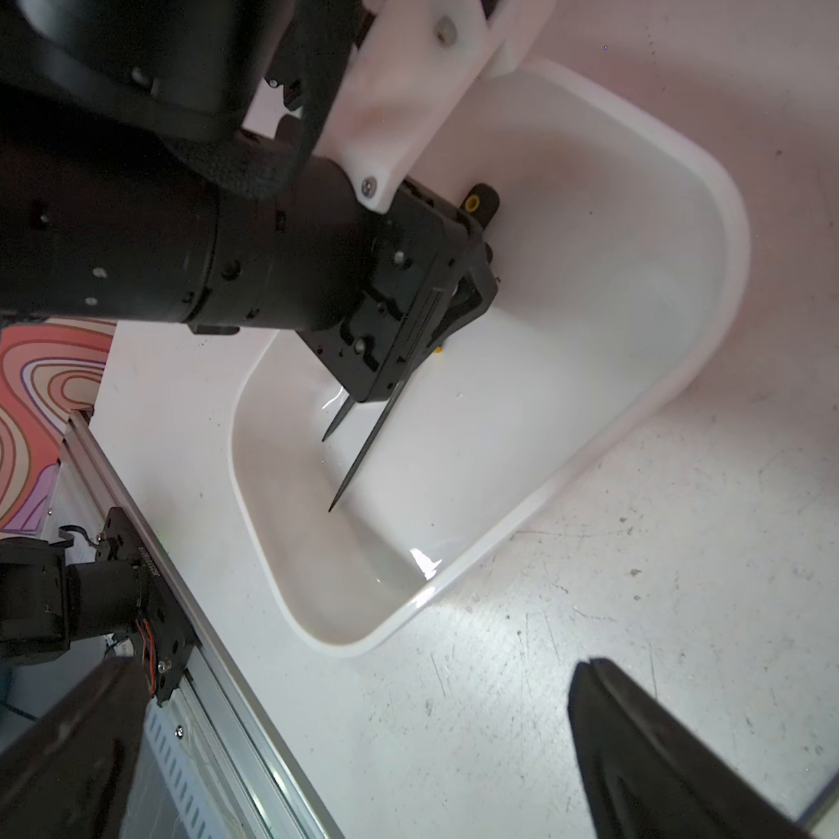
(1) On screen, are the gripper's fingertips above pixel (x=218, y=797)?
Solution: yep
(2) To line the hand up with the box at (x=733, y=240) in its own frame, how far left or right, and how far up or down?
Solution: 10.5 centimetres to the right / 7.0 centimetres up
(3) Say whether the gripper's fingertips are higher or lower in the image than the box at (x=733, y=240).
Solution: lower
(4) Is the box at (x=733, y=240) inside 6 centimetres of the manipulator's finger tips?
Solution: nope
